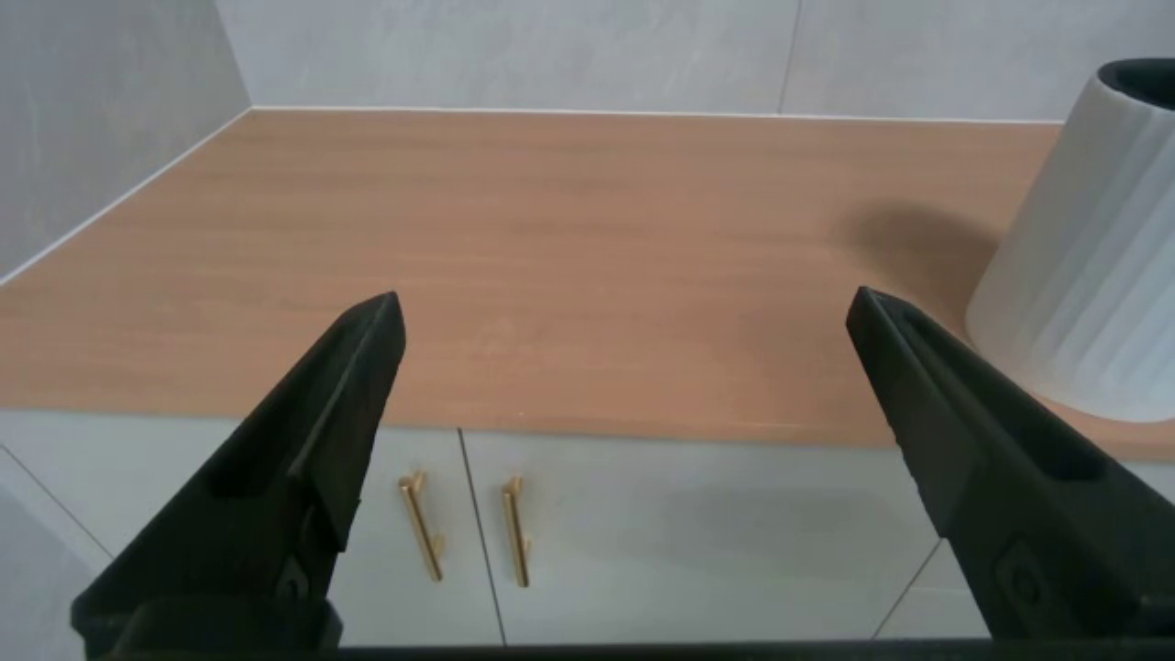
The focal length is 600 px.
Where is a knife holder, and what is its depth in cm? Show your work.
Position in the image: (1084, 257)
Edges: (1070, 114), (1070, 406)
Size in pixels = 406 - 114 = 292 px
Physical size ≈ 20.4 cm
Depth = focal length × physical size / size in pixels = 600 × 20.4 / 292 = 41.9 cm
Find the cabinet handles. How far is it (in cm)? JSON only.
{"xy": [423, 531], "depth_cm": 50.8}
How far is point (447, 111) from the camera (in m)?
0.899
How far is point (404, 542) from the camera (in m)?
0.565
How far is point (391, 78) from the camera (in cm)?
87.1
